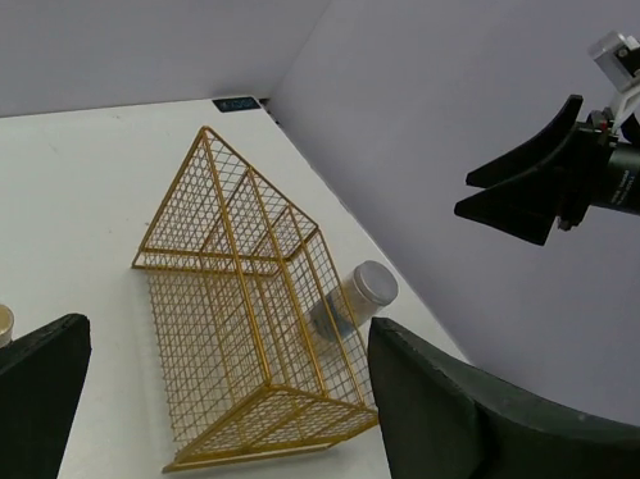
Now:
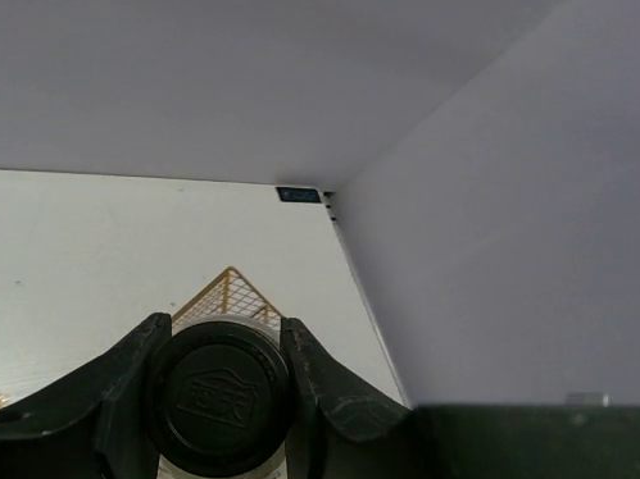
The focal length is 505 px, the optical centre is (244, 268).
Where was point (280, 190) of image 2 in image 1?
[217, 102]
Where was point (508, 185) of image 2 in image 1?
[437, 25]
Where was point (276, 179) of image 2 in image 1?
[210, 93]
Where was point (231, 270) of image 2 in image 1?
[206, 130]
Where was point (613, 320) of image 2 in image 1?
hidden
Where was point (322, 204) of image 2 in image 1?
[262, 109]
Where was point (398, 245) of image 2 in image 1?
[346, 126]
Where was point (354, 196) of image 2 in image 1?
[290, 94]
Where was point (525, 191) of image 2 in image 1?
[455, 25]
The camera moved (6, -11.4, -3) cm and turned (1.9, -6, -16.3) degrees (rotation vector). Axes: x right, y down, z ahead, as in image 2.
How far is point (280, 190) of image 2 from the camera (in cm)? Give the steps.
In image 1: (217, 102)
Lens distortion: small
Corrected for the turn = (217, 102) rotated by (-1.9, 6, 16.3) degrees = (314, 126)
Disparity in y = 126 - 190 = -64 px
Pixels from centre = 126 - 268 = -142 px
Depth = (focal length * move down - pixels from centre * move ahead) / disparity = (505 * (-11.4) - (-142) * (-3)) / (-64) = (-5757 - 426) / (-64) = -6183 / (-64) = 96.6 cm
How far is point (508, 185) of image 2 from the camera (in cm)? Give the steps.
In image 1: (437, 25)
Lens distortion: small
Corrected for the turn = (437, 25) rotated by (-1.9, 6, 16.3) degrees = (559, 106)
Disparity in y = 106 - 185 = -79 px
Pixels from centre = 106 - 268 = -162 px
Depth = (focal length * move down - pixels from centre * move ahead) / disparity = (505 * (-11.4) - (-162) * (-3)) / (-79) = (-5757 - 486) / (-79) = -6243 / (-79) = 79.0 cm
